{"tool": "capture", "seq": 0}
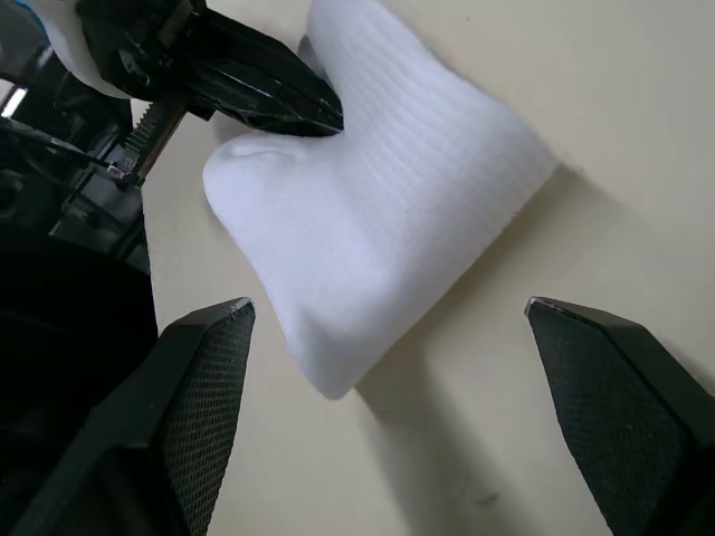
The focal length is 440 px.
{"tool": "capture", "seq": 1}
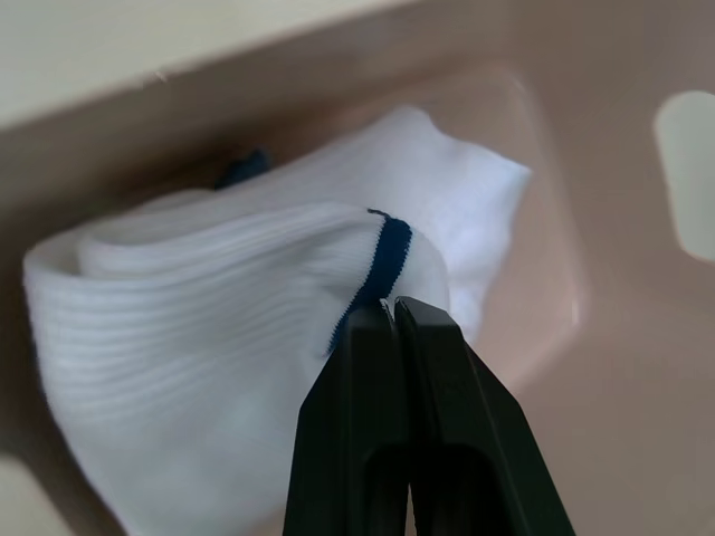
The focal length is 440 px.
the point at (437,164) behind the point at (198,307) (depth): 0.06 metres.
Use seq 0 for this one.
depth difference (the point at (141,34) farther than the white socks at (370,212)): 0.04 metres.
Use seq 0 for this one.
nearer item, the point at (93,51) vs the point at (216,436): The point at (216,436).
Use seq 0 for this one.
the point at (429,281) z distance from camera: 0.12 metres.
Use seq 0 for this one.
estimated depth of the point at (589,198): 0.11 metres.
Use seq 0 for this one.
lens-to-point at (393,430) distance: 0.13 metres.
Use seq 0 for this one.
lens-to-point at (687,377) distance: 0.06 metres.
